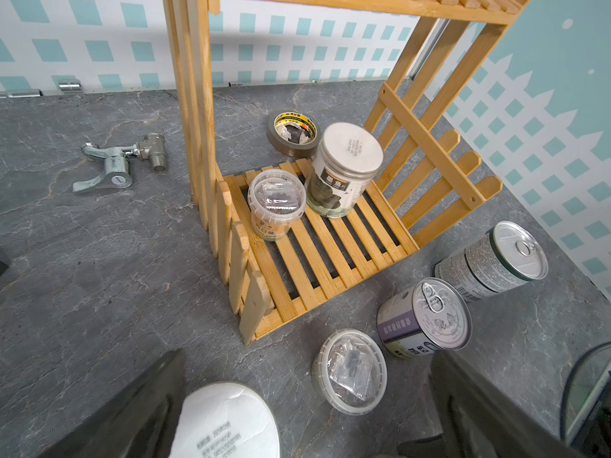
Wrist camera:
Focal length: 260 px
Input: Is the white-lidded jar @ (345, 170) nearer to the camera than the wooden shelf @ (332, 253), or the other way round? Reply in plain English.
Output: The nearer to the camera, of the wooden shelf @ (332, 253) and the white-lidded jar @ (345, 170), is the white-lidded jar.
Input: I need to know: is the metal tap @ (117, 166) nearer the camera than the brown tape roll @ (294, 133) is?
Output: yes
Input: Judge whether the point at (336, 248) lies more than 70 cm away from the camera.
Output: no
